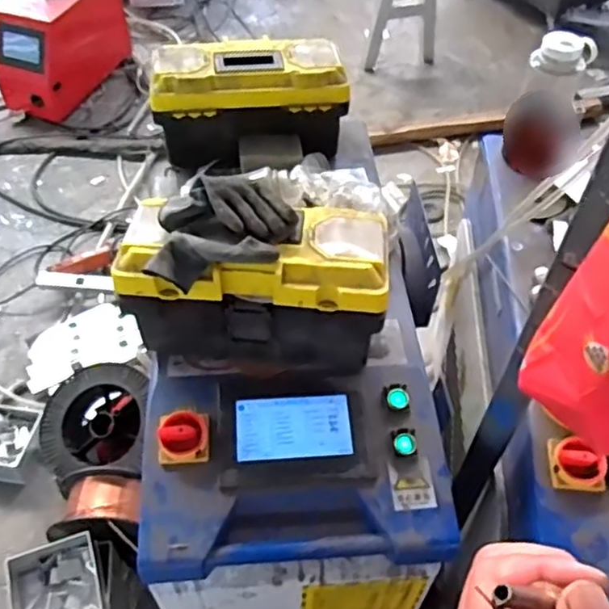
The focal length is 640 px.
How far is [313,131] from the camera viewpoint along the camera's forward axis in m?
1.200

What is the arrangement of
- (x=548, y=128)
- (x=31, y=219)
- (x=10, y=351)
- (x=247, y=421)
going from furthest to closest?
1. (x=31, y=219)
2. (x=10, y=351)
3. (x=548, y=128)
4. (x=247, y=421)

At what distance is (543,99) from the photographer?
3.880 feet

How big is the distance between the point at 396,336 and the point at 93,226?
1.455 meters

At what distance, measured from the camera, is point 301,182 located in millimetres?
1102

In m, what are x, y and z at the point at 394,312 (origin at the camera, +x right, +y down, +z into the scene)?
(0.142, 0.012, 1.007)

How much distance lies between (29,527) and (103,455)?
229 mm

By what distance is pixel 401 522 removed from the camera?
819mm

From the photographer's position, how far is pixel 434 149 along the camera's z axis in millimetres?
2427

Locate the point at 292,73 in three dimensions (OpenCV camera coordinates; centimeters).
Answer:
(-2.1, -40.9, 113.1)

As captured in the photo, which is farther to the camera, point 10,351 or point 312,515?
point 10,351

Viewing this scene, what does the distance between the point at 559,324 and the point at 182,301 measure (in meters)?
0.458

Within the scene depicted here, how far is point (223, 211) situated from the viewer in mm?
813

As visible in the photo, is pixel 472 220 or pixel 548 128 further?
pixel 472 220

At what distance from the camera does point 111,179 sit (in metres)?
2.262

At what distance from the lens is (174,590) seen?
87.1 cm

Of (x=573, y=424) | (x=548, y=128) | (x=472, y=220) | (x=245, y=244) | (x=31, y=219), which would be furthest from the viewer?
(x=31, y=219)

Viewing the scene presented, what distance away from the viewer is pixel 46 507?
1.510 meters

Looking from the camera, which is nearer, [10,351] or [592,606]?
[592,606]

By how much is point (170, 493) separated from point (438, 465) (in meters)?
0.355

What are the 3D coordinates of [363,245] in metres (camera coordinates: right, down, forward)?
(0.077, -0.077, 0.838)

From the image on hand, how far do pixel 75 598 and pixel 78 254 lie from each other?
3.562ft

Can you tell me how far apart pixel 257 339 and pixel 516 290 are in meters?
0.442
